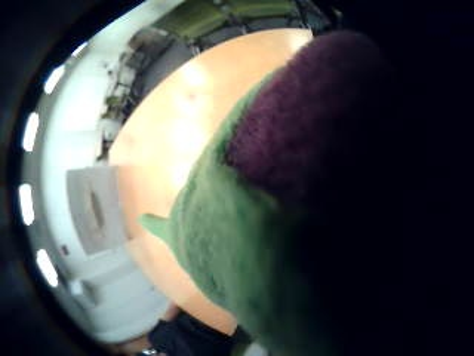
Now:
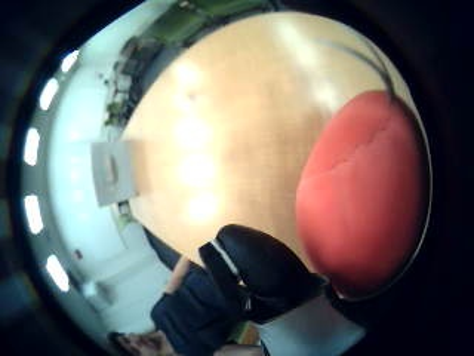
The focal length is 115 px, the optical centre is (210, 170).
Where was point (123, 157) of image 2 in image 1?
[110, 193]
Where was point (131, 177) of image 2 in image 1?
[120, 218]
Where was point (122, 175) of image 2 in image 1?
[109, 218]
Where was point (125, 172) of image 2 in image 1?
[112, 213]
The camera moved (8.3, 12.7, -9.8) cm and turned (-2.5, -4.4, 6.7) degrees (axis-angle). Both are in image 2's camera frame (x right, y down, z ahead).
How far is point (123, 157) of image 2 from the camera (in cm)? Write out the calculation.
Match in image 1: (110, 193)
Lens distortion: too large to triangulate
Depth ≈ 35.9 cm
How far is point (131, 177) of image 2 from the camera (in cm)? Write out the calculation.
Match in image 1: (120, 218)
Lens distortion: too large to triangulate
Depth ≈ 37.7 cm
